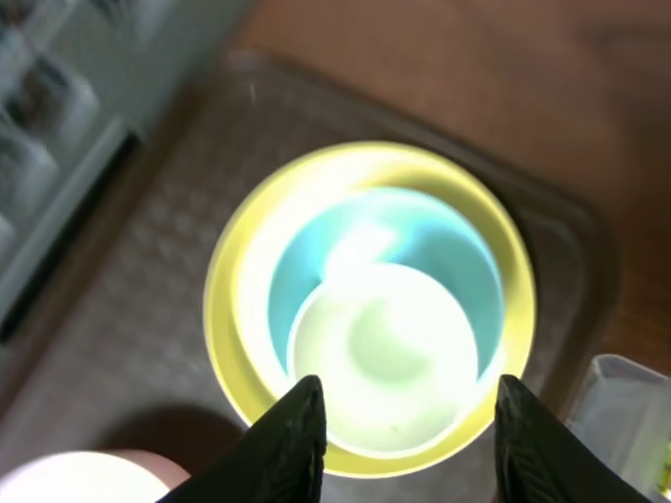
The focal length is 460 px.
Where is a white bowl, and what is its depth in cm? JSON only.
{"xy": [382, 338], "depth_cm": 27.2}
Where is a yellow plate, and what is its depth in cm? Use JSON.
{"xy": [346, 168], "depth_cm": 27.5}
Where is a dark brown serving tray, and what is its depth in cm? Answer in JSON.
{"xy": [120, 389], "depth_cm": 27.3}
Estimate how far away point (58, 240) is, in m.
0.268
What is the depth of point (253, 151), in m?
0.297
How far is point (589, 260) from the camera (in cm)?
28.2
